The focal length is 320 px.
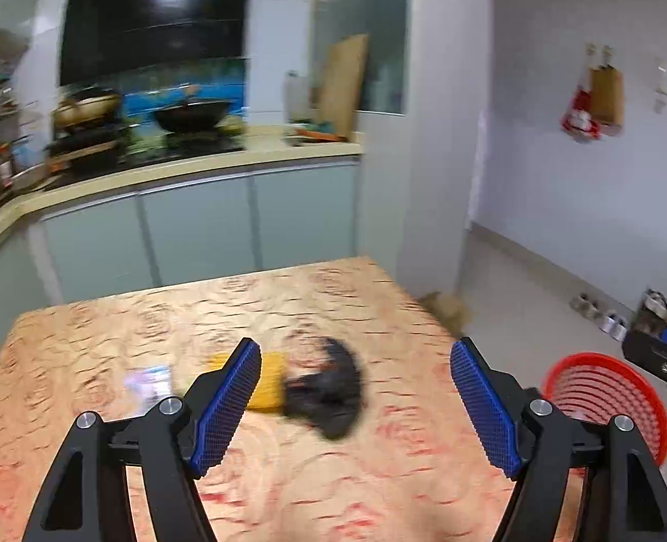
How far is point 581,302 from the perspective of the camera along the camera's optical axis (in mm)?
1412

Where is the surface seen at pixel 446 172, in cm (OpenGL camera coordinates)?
(35.8, 31.4, -93.4)

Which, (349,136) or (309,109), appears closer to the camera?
(349,136)

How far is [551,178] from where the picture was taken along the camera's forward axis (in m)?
1.641

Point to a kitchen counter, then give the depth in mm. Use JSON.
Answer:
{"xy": [147, 173], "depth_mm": 784}

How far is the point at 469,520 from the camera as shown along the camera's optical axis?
170 millimetres

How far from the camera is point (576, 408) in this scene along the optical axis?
335 mm

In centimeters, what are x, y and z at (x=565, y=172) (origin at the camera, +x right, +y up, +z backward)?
(144.5, 61.5, -153.5)

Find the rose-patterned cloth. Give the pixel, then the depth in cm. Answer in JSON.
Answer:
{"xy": [230, 503], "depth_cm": 18.7}

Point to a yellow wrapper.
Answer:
(266, 384)

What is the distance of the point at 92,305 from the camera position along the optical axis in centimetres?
38.9

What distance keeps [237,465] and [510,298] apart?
1.739 metres

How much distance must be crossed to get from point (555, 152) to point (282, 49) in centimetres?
172.0

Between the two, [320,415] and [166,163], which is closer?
[320,415]

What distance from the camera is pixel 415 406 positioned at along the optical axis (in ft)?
0.906

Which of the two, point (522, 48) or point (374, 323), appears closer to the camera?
point (374, 323)

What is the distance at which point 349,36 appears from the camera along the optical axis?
965mm

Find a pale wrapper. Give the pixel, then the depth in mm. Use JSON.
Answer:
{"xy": [147, 382], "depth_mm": 235}

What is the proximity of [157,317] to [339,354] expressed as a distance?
0.858 feet

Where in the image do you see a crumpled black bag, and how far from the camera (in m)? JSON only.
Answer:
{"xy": [325, 392], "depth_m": 0.226}

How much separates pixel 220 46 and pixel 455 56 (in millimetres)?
953

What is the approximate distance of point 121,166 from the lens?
82.7cm
